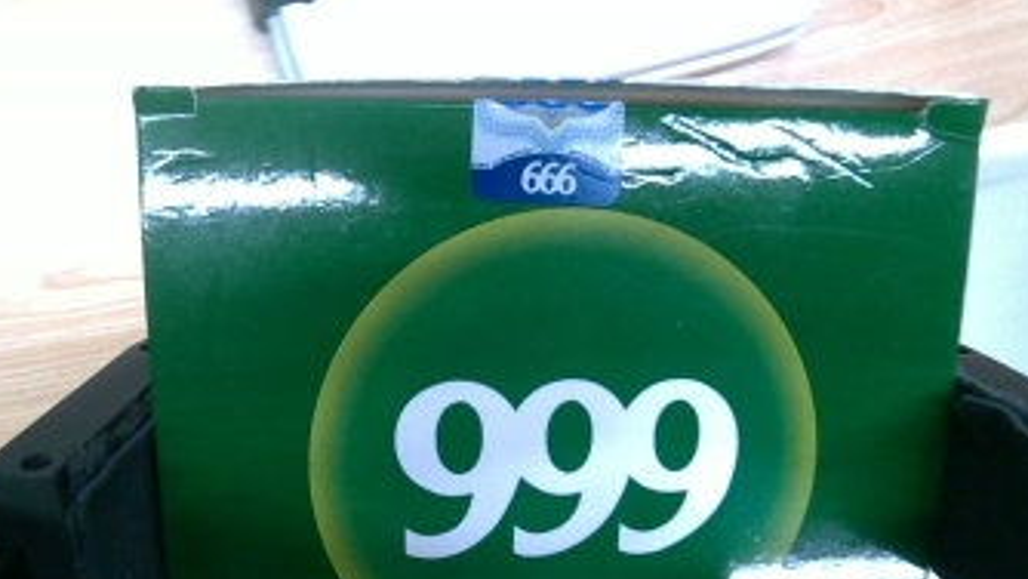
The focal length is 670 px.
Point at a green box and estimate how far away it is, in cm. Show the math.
Position in the image: (555, 315)
Edges: (158, 395), (946, 395)
Apparent size = 946 - 158 = 788 px
True size ≈ 8.7 cm
Depth = focal length × true size / apparent size = 670 × 8.7 / 788 = 7.4 cm
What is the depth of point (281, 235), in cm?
6.8
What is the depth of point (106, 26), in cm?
26.6
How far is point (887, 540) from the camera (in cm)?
7.8
